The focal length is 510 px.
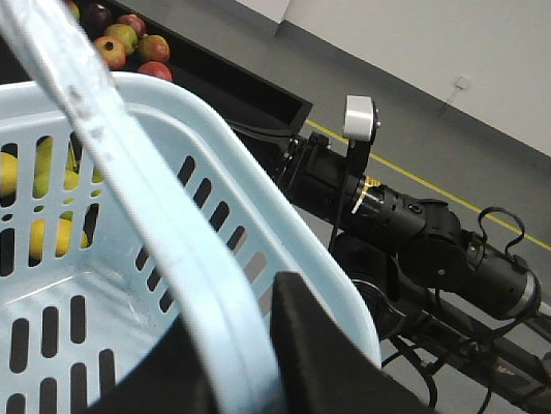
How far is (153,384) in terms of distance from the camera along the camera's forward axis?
0.075 m

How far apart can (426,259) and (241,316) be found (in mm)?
406

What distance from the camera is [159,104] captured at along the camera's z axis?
26.2cm

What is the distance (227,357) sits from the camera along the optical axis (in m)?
0.081

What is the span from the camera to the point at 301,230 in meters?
0.242

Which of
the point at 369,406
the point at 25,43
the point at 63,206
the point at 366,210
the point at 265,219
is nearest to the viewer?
the point at 369,406

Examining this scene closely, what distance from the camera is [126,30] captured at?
114.3 centimetres

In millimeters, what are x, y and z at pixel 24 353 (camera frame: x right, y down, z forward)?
(-154, 89, 313)

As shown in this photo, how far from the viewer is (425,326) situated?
507 mm

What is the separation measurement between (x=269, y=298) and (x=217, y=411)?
22.0 cm

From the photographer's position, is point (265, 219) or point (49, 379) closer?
point (265, 219)

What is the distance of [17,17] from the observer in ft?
0.318

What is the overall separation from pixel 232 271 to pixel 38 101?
0.199 metres

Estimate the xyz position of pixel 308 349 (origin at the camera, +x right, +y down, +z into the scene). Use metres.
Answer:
(0.005, 0.023, 0.085)

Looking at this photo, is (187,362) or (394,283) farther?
(394,283)

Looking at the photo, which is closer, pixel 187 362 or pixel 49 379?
pixel 187 362

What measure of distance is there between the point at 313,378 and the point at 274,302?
0.097ft

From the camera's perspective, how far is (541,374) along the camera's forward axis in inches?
20.42

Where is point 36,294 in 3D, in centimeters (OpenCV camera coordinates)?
(-15.4, 5.6, 32.8)

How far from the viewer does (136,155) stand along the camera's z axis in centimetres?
9.9

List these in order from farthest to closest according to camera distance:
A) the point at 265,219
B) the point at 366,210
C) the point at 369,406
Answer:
the point at 366,210 > the point at 265,219 > the point at 369,406

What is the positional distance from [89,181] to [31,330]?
10.0cm
